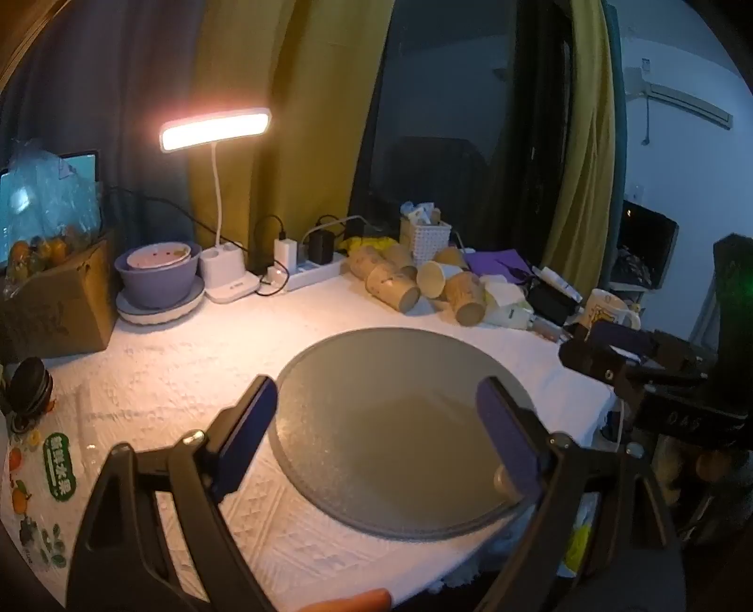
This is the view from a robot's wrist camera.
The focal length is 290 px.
From where this photo was taken, how far away is the white cup at (x=602, y=307), in centimetres?
44.6
Is the brown paper cup at (x=388, y=283) small enough across to fit a 10 cm opening?
yes
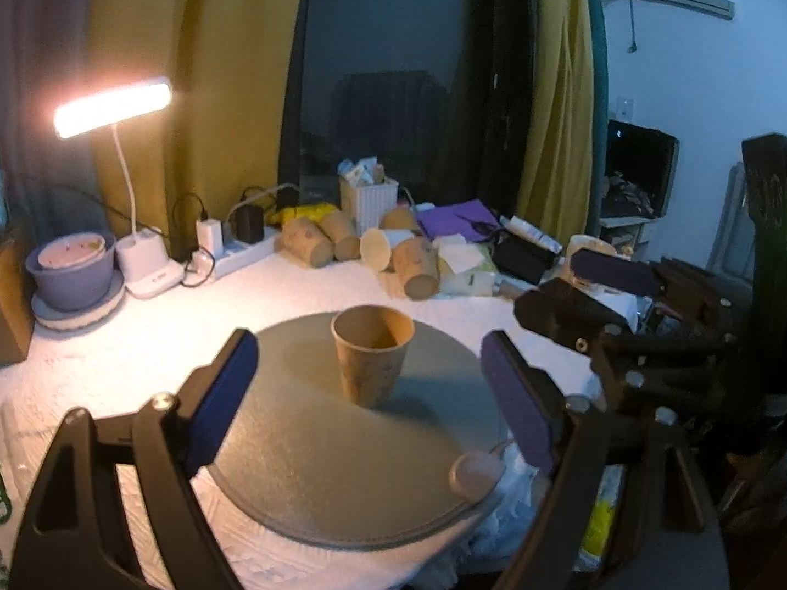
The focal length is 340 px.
From where this photo was taken, how far away is the white basket at (x=370, y=202), in centimetres?
66.9
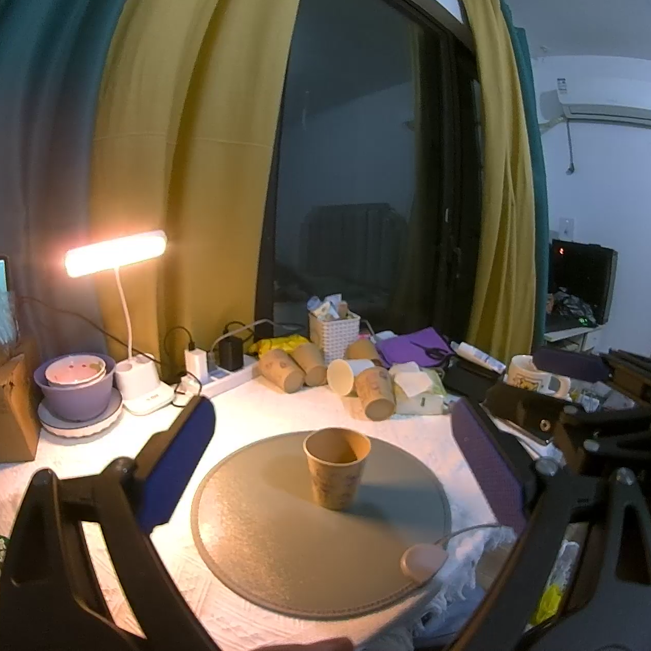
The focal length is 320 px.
From where this photo was taken, how far away is the mug at (x=522, y=373), in centimetres?
52.6
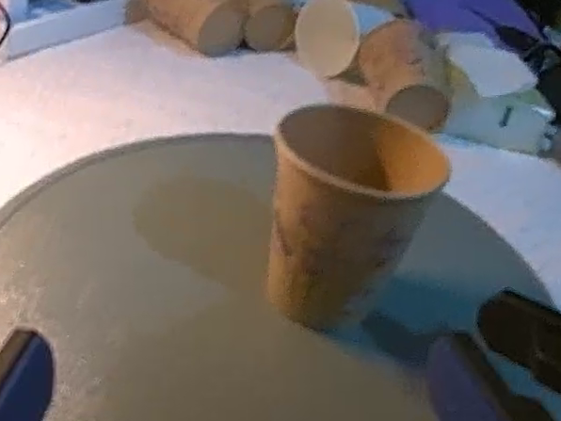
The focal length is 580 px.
From where this photo was taken, how far away is the brown paper cup at (x=373, y=162), in centimetres?
26.4
